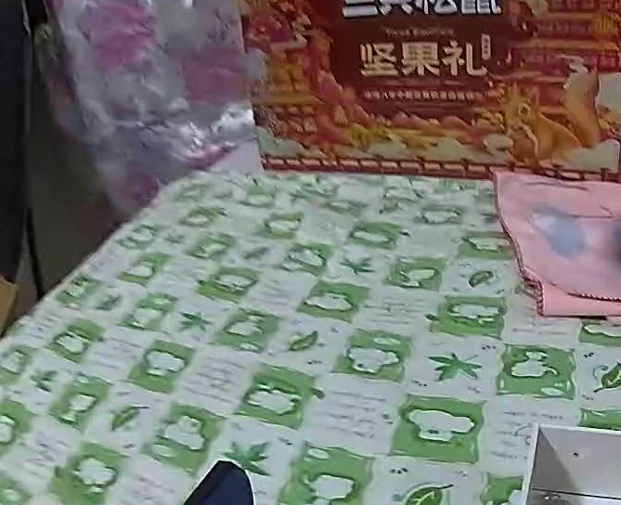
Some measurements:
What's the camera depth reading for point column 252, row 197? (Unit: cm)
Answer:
It's about 58 cm away.
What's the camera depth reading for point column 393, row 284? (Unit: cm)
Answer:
It's about 40 cm away.
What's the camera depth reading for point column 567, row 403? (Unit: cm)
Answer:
It's about 27 cm away.
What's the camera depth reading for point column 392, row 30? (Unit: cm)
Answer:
It's about 52 cm away.
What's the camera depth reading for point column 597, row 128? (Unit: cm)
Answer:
It's about 48 cm away.
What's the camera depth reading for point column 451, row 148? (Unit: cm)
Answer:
It's about 56 cm away.
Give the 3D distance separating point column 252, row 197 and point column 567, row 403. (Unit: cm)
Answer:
~39 cm
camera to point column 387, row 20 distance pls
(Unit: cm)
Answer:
Its depth is about 52 cm.
